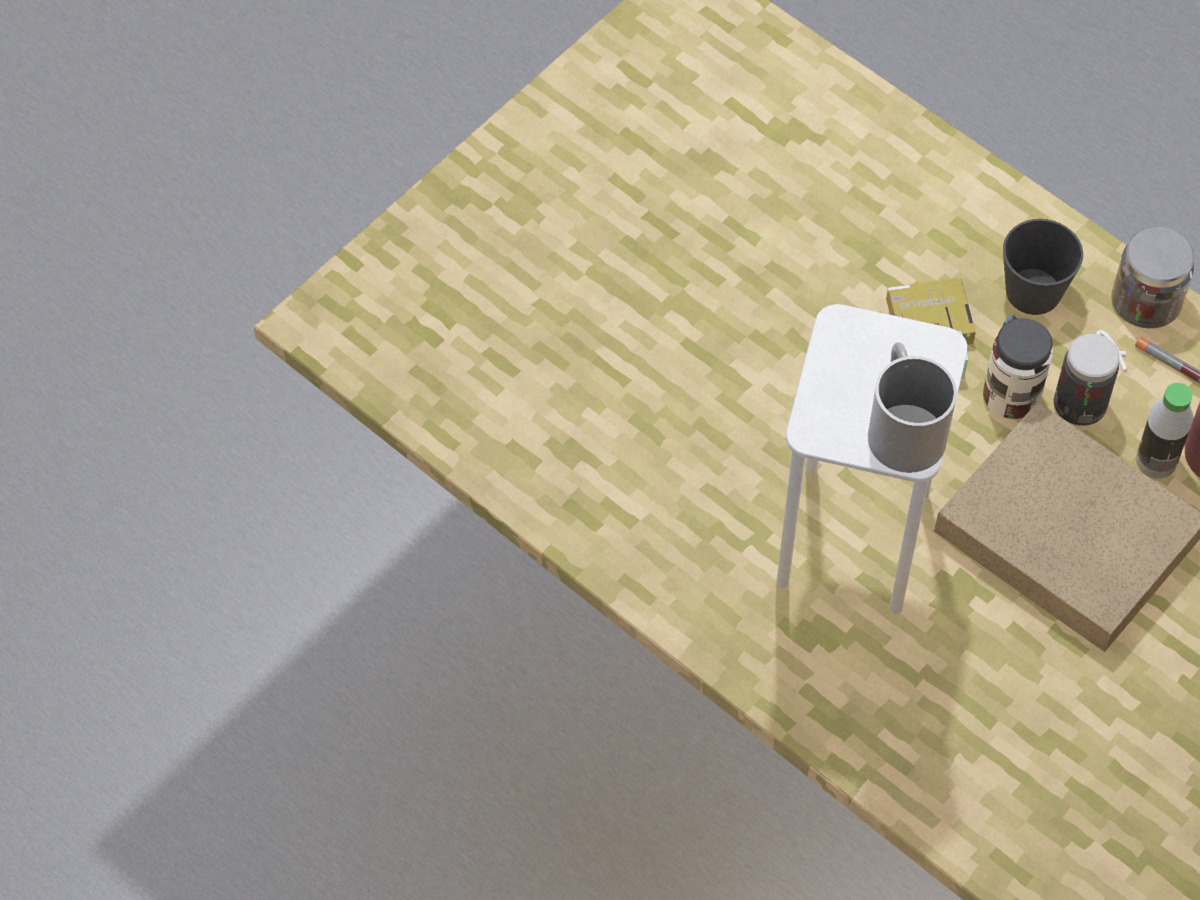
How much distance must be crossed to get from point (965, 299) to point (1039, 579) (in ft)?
1.233

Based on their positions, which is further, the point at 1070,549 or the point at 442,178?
the point at 442,178

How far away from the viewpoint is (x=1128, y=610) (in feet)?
10.258

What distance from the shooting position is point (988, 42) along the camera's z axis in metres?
4.639

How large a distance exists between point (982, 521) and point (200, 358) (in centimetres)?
154.6

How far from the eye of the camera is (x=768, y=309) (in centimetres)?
337.1

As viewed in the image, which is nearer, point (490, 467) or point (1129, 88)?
point (490, 467)

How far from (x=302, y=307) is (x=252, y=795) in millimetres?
890

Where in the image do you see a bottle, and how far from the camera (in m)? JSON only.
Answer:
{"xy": [1166, 432], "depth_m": 3.176}

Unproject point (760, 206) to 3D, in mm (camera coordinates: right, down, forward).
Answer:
(189, -287, 3444)

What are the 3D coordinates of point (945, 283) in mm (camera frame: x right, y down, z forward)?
(397, -191, 3360)

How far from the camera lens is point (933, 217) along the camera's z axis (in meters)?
3.437

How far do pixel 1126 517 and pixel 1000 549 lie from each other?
0.477 ft

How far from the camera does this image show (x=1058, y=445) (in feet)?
10.597

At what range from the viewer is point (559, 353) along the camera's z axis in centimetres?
334.0

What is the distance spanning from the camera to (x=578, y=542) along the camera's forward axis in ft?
10.550

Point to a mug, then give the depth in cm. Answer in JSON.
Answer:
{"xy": [911, 412], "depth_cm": 293.5}

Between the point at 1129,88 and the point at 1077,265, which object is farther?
the point at 1129,88

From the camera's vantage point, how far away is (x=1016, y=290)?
10.930 feet
